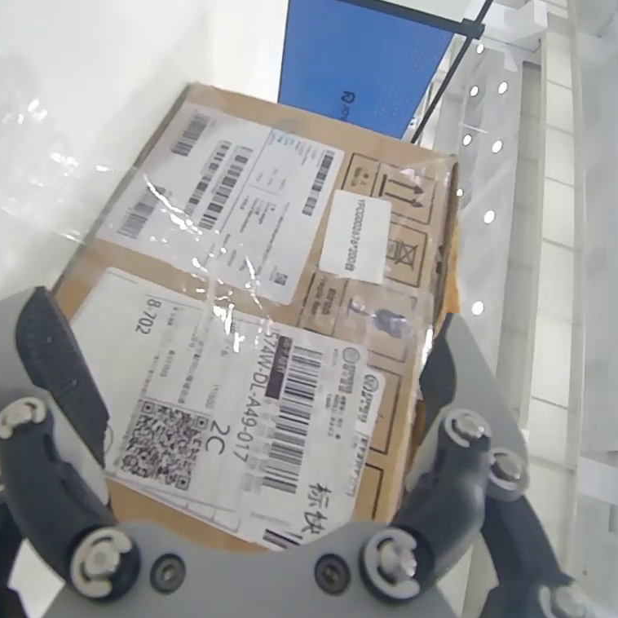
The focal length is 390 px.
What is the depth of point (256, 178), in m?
0.203
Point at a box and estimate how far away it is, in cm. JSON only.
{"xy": [227, 325], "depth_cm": 16.7}
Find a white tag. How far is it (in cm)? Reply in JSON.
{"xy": [357, 227], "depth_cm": 19.3}
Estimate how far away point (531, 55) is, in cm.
564.4
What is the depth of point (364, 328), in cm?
17.0
